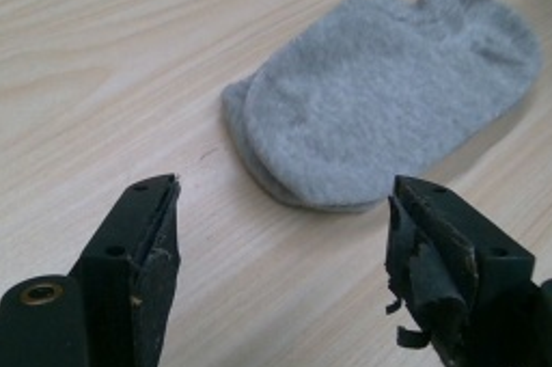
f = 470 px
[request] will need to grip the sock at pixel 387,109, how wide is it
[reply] 3 inches
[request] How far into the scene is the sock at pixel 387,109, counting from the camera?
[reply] 8 inches
